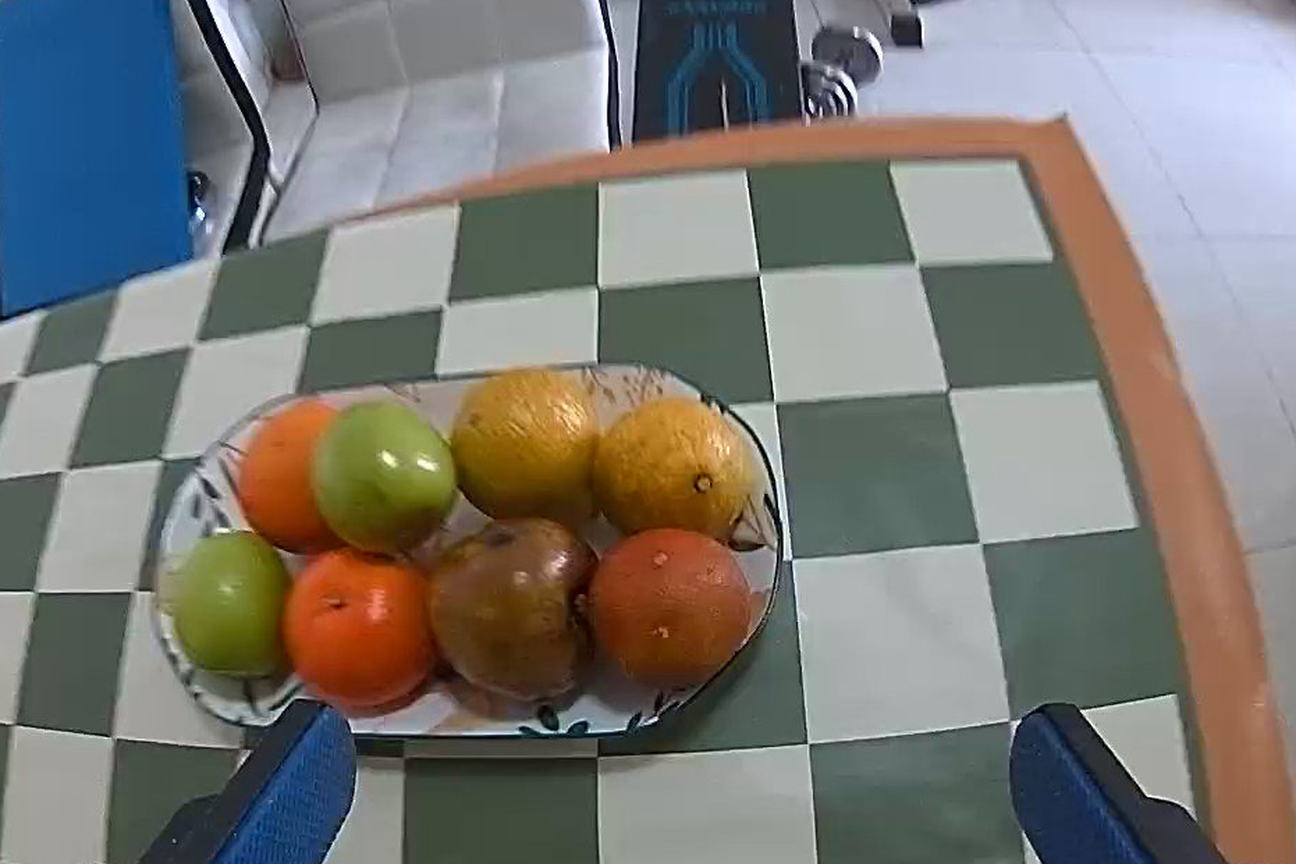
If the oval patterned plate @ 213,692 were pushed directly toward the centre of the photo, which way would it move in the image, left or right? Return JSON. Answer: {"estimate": "right"}
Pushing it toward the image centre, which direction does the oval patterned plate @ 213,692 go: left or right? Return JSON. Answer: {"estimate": "right"}
